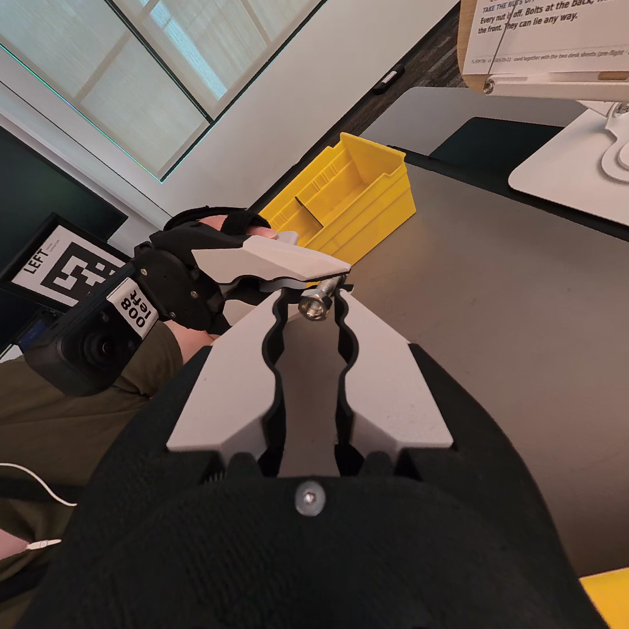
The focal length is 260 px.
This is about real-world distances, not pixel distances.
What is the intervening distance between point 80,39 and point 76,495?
2.944 meters

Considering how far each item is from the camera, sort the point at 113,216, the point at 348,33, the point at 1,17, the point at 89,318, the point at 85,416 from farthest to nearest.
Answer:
the point at 348,33, the point at 1,17, the point at 113,216, the point at 85,416, the point at 89,318

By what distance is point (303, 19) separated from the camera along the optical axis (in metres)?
2.135

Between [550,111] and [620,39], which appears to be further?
[550,111]

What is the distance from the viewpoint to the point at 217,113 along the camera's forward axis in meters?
2.304

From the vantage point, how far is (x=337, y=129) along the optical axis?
2.612 meters

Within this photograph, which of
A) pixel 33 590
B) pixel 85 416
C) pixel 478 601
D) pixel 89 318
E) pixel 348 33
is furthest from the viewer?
pixel 348 33

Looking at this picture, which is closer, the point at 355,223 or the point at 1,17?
the point at 355,223

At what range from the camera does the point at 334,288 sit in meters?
0.154

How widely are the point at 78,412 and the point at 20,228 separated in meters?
1.316

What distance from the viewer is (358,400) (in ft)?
0.243

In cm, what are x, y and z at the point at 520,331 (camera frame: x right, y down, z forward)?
(21.2, 1.8, 27.1)

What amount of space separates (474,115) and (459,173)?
0.144 m

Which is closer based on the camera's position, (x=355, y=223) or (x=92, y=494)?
(x=92, y=494)

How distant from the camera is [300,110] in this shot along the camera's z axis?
2.442 meters

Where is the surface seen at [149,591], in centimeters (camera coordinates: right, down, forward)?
(-2.5, 4.2, 4.0)

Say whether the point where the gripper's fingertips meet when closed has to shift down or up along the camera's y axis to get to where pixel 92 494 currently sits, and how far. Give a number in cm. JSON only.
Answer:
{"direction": "down", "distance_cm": 5.0}

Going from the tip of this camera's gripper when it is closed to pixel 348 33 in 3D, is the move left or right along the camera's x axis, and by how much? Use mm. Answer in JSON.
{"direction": "right", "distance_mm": 291}

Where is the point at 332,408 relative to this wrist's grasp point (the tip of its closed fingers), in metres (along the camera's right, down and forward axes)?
(0.026, 0.138, 0.198)

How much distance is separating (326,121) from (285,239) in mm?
2993

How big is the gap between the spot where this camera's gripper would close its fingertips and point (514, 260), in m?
0.285

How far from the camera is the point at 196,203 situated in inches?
102.71

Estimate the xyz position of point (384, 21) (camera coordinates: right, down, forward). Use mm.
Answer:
(599, -2512, 2260)

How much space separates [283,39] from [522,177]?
2.810m

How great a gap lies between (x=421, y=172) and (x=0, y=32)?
2981mm

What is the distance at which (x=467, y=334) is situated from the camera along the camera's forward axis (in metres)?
0.299

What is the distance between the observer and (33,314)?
136.2cm
